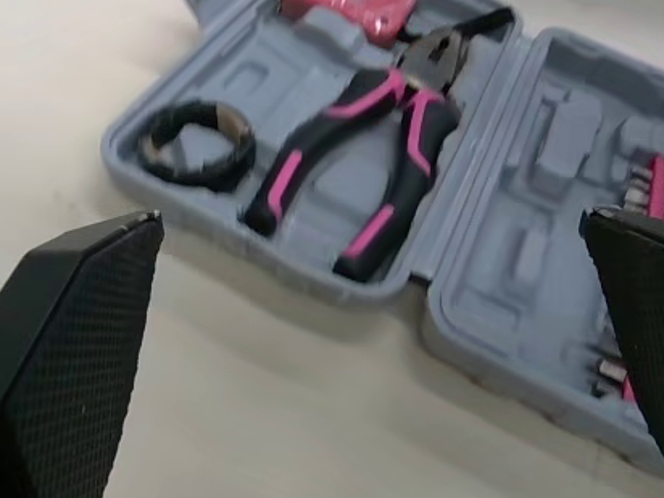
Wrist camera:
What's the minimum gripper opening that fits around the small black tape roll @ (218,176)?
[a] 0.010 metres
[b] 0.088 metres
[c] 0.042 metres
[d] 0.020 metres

c

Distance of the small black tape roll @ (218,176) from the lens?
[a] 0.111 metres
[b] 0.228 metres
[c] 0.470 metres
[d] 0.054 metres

b

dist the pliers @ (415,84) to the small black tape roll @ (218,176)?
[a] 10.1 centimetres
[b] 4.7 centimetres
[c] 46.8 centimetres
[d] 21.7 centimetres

a

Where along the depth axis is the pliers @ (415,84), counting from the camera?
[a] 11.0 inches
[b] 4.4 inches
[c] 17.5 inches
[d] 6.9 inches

a

